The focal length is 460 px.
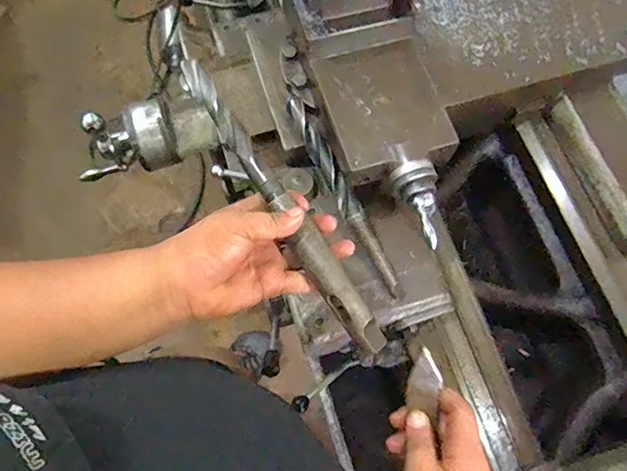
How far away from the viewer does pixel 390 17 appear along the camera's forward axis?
0.569 metres

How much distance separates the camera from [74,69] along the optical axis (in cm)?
167.7

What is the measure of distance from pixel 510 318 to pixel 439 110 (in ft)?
1.409

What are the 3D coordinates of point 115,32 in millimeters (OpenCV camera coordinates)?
(-764, -784, 1756)

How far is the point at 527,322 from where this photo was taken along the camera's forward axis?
768 millimetres

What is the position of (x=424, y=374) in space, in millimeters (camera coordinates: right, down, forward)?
(92, 116, 380)

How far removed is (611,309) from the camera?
671 mm

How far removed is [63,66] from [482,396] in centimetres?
179.0

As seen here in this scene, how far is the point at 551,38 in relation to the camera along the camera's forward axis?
0.669 meters

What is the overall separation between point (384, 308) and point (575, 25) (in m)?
0.507

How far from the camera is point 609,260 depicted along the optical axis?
66.2 cm

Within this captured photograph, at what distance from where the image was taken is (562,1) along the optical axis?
692mm

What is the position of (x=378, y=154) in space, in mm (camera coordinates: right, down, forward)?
(77, -95, 535)

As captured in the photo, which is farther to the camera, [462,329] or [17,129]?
[17,129]

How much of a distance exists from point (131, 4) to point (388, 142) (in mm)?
1590

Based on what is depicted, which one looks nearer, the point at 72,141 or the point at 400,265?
the point at 400,265

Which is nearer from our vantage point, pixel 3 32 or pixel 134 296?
pixel 134 296

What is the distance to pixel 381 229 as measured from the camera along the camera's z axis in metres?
0.625

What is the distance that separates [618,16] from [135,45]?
4.711ft

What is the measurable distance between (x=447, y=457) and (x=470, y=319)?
0.293m

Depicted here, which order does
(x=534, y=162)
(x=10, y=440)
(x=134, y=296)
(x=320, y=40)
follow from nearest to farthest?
(x=10, y=440) < (x=134, y=296) < (x=320, y=40) < (x=534, y=162)

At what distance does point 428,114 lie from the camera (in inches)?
21.44

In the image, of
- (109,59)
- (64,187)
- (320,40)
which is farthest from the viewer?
(64,187)
